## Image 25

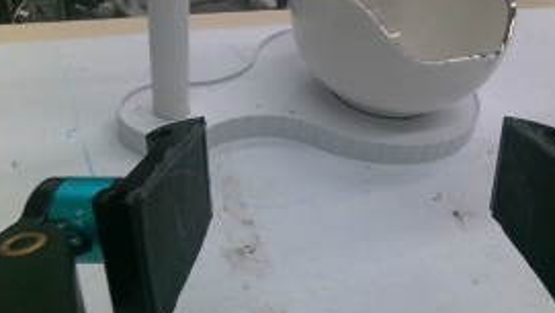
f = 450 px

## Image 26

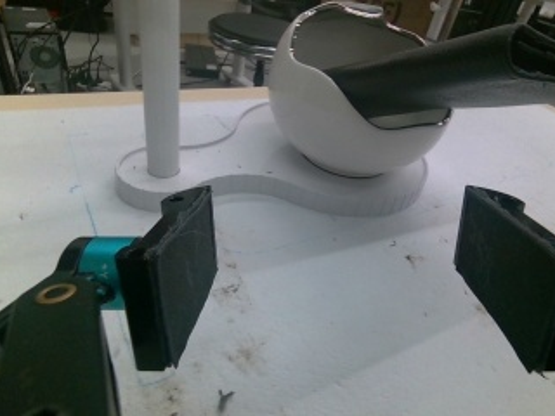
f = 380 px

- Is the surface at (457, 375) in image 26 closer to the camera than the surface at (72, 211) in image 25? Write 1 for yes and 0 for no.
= 0
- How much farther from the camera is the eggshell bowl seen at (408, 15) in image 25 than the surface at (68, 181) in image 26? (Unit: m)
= 0.069
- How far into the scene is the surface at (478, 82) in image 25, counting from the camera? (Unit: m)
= 0.249
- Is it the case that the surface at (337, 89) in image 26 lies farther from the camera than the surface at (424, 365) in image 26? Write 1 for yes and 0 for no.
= 1
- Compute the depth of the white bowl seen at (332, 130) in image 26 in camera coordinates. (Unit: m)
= 0.238
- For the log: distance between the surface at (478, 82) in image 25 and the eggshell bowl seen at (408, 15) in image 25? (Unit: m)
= 0.097
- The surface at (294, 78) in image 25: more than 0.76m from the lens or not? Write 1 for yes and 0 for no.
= 0
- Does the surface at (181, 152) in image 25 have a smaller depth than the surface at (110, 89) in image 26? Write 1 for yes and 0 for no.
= 1
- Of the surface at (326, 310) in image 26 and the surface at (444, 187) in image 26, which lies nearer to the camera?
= surface at (326, 310) in image 26
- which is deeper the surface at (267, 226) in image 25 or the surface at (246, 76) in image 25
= surface at (246, 76) in image 25
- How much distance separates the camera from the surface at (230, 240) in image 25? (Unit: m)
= 0.211
